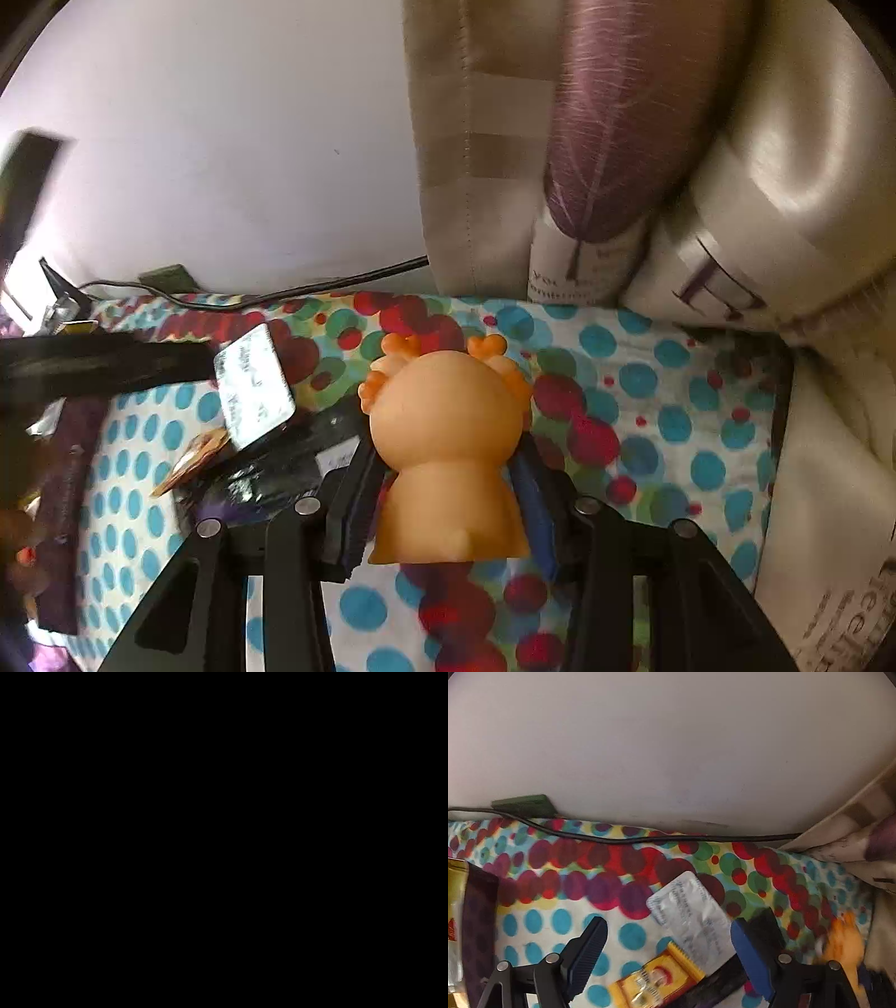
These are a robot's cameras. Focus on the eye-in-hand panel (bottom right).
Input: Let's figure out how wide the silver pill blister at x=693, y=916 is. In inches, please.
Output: around 1.8 inches
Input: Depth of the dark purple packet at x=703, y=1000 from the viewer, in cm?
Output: around 12.5 centimeters
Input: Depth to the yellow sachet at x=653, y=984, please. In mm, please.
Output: around 127 millimeters
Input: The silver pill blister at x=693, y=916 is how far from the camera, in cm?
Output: around 14.6 centimeters
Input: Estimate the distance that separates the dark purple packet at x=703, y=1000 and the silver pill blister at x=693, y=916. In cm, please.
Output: around 7.2 centimeters
